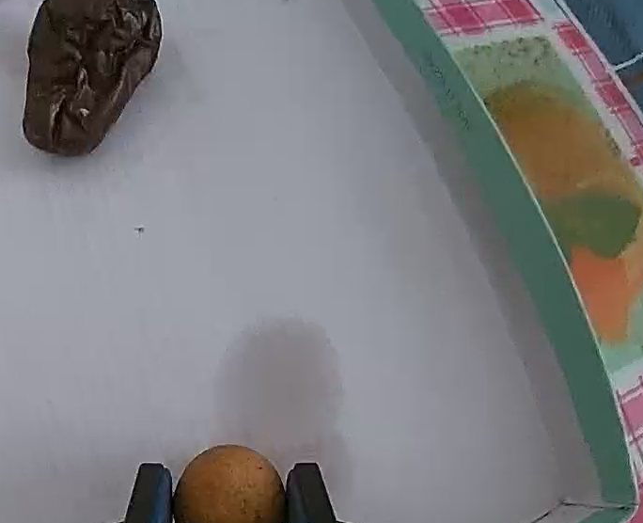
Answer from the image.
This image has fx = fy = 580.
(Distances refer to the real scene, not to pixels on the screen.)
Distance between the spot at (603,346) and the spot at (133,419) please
~5.2 inches.
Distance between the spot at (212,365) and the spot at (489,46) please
~5.6 inches.
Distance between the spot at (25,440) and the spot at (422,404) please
~4.0 inches.
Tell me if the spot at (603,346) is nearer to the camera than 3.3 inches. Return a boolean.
False
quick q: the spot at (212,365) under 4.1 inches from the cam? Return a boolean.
False
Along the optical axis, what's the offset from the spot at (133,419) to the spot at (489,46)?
~2.2 inches.
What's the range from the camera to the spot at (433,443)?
~5.4 inches.
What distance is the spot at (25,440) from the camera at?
~4.9 inches.
